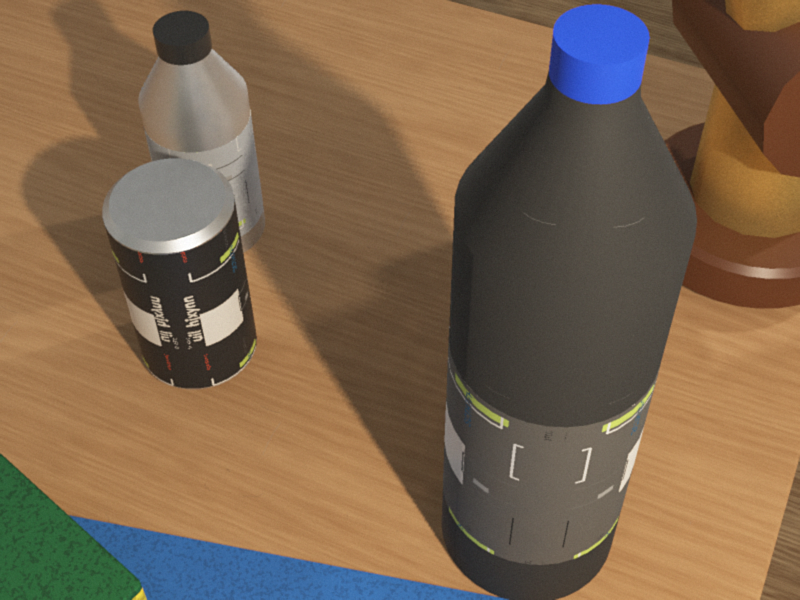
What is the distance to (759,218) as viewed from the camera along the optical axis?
2.249 ft

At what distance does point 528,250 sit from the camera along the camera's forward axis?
40.6 cm

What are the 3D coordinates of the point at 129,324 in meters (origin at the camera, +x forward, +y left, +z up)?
(0.702, 0.159, -0.014)

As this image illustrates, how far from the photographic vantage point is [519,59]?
2.803ft

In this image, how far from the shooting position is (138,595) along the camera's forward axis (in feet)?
1.83

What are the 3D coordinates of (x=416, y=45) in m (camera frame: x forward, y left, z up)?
(0.865, -0.012, 0.184)

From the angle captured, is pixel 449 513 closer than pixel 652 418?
Yes

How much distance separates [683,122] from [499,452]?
1.299ft

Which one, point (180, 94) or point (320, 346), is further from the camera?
point (320, 346)

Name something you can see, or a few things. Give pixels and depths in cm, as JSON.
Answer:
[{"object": "bottle", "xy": [559, 315], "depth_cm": 41.5}]

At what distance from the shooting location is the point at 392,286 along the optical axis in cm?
72.0

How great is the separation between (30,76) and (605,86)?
582 mm

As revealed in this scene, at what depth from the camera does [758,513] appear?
24.40 inches

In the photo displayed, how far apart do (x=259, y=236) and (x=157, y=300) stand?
0.478 feet

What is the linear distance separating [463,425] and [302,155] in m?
0.34

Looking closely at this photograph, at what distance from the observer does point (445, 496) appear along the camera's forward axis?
22.67 inches

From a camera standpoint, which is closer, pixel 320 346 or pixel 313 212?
pixel 320 346

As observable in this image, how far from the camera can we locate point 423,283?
0.72 metres
